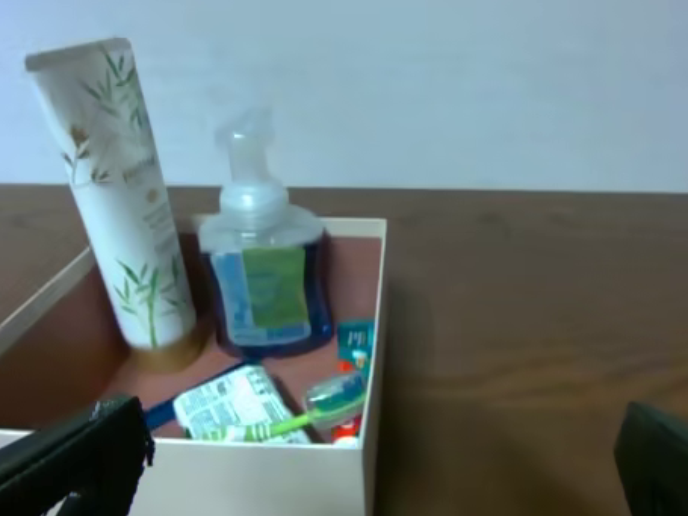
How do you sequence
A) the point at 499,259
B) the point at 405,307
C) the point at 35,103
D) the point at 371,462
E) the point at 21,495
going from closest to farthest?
the point at 21,495 → the point at 371,462 → the point at 405,307 → the point at 499,259 → the point at 35,103

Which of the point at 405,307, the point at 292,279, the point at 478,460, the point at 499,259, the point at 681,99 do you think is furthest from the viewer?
the point at 681,99

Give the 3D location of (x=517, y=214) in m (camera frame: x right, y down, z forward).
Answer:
(0.195, -0.049, 0.537)

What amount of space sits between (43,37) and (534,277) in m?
0.59

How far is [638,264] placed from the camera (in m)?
0.44

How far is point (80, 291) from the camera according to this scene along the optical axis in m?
0.31

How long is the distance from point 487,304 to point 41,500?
14.38 inches

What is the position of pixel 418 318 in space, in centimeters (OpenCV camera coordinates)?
(6.0, 4.8, 38.8)

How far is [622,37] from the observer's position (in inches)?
19.18

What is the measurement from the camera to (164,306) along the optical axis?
1.025 ft

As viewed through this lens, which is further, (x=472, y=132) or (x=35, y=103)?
(x=35, y=103)

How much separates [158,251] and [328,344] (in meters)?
0.13

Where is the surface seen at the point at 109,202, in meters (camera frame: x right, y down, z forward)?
(-0.126, -0.030, 0.272)

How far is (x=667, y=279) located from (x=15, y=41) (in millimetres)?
732

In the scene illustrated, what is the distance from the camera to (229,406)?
0.28m

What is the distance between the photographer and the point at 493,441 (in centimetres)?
28.5

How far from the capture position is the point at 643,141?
53.6 cm

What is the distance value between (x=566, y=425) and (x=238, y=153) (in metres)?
0.25

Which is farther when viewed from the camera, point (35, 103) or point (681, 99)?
point (35, 103)

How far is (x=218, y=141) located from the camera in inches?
23.96

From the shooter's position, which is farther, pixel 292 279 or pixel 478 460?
pixel 292 279

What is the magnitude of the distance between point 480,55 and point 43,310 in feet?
1.52

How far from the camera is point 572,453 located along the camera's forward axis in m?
0.27
